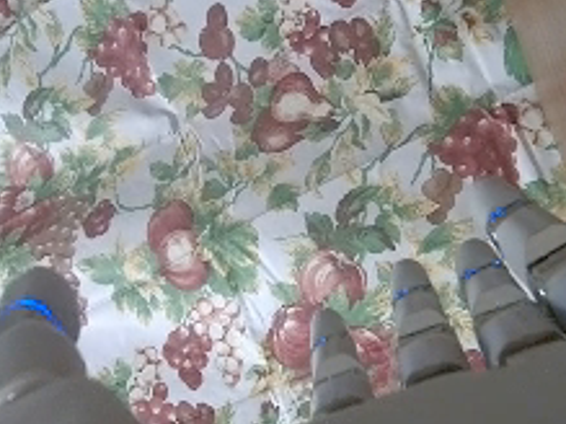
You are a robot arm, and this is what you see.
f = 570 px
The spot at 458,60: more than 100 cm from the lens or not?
No
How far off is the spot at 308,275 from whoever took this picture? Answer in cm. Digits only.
55.8
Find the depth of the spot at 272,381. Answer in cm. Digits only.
58.2
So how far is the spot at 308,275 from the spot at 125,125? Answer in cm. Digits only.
29.1
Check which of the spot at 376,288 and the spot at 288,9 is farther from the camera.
spot at 288,9
